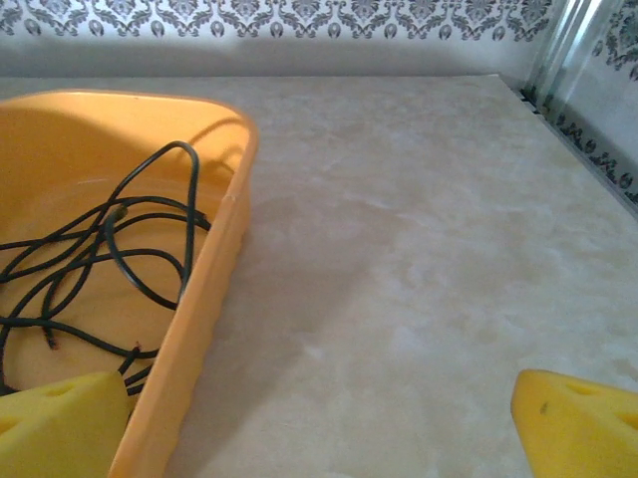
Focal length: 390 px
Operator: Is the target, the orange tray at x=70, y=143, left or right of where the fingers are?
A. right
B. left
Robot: B.
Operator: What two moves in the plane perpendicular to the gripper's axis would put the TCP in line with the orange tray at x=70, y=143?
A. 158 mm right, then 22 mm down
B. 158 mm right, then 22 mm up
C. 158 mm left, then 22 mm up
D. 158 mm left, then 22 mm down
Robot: C.
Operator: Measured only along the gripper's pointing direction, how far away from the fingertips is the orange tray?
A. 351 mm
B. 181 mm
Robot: B.
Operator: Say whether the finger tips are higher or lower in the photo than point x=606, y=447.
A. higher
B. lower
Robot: A.
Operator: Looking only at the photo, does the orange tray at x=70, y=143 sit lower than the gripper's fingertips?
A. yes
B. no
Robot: B.
